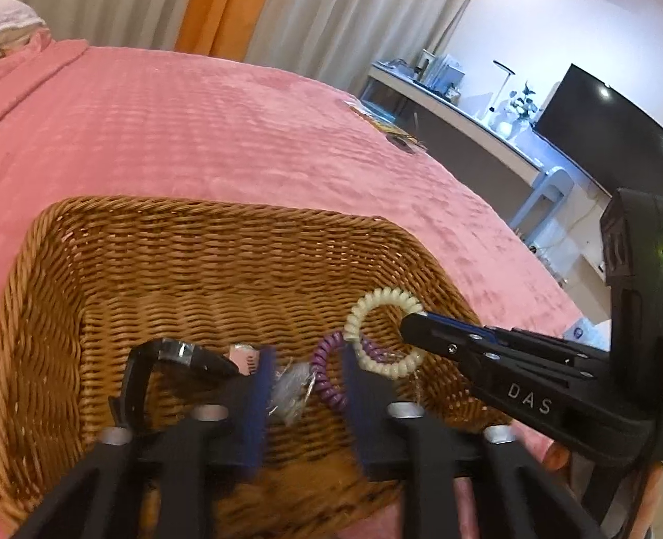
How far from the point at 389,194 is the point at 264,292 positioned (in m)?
0.335

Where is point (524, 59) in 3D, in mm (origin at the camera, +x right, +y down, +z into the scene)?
(1265, -1335, 1431)

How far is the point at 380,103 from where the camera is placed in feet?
6.974

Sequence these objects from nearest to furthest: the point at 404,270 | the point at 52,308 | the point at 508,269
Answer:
the point at 52,308
the point at 404,270
the point at 508,269

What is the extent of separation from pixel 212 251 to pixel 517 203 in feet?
5.658

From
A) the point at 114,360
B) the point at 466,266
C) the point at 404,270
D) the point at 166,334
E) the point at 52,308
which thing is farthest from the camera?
the point at 466,266

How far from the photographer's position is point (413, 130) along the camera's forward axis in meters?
2.141

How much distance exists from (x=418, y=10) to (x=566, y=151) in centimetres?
139.1

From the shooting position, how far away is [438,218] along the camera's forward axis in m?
0.522

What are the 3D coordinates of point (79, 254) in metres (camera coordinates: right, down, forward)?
(-0.152, -0.010, 0.149)

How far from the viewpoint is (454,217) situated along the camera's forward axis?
566 millimetres

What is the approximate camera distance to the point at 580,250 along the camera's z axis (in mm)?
1351

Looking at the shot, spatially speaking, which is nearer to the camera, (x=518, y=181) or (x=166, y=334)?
(x=166, y=334)

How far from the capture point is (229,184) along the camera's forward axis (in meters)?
0.324

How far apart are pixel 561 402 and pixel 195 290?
21.4 centimetres

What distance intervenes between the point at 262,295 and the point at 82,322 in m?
0.128

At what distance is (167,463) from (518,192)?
182.7 cm

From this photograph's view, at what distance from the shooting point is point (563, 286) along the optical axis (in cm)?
144.1

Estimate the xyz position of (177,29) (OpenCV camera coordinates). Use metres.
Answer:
(-0.785, -1.284, 1.184)

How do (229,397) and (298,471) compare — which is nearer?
(229,397)

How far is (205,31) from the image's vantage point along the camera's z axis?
126.3cm

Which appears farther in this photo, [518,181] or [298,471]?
[518,181]

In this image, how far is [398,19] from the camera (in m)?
1.659
